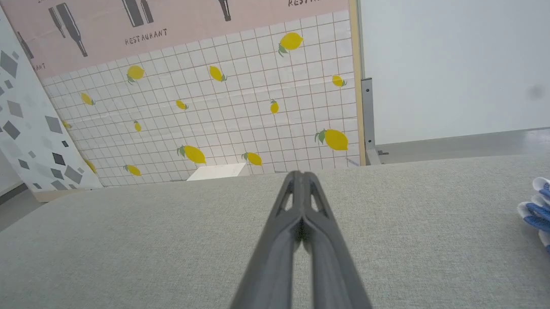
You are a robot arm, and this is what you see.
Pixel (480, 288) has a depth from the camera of 0.19 meters.
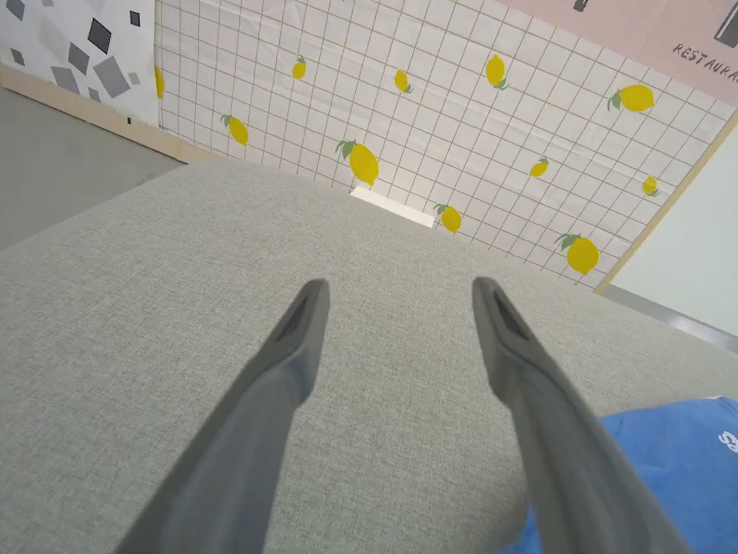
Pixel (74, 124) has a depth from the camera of 1.10 meters.
